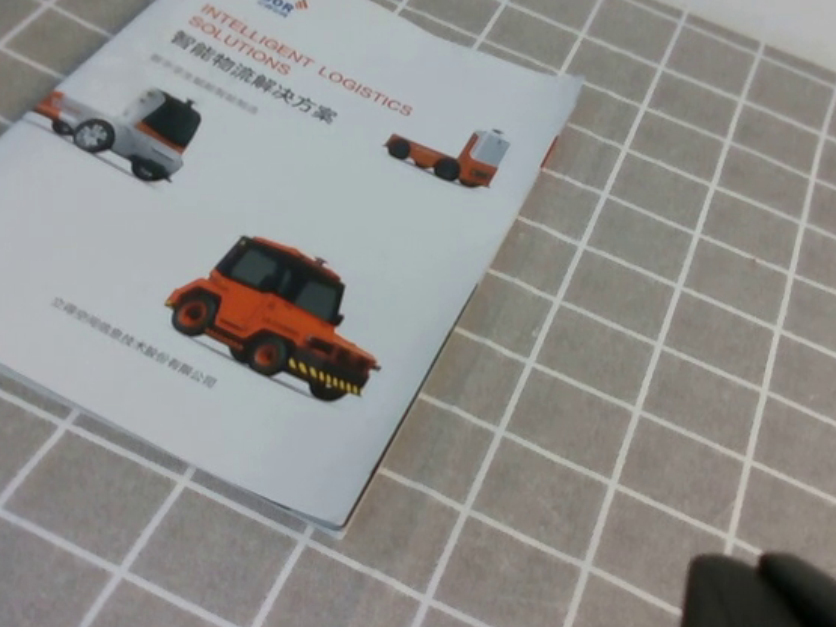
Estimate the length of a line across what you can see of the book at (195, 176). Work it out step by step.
True size ≈ 21.1 cm
Edge pixels: (42, 99), (461, 309)
Size in pixels = √((461 - 42)² + (309 - 99)²) = 469 px
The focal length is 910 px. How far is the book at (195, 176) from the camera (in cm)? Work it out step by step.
Depth = focal length × true size / size in pixels = 910 × 21.1 / 469 = 40.9 cm
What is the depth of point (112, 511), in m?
0.316
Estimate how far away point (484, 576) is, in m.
0.329
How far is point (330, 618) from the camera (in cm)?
31.1
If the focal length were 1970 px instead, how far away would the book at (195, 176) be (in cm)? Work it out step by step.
Depth = focal length × true size / size in pixels = 1970 × 21.1 / 469 = 88.6 cm
